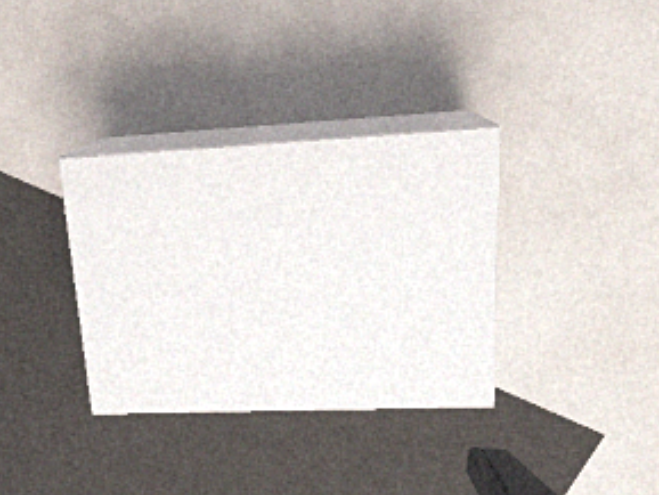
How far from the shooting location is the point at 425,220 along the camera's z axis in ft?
1.023

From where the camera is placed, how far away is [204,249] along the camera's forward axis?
31.4 centimetres

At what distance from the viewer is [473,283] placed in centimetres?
31.7

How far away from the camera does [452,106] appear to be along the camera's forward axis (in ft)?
1.224

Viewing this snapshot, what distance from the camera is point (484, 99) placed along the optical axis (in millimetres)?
372

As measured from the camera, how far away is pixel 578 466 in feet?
1.345

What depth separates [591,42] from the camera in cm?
36.8

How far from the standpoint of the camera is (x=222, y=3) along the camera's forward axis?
0.362 meters
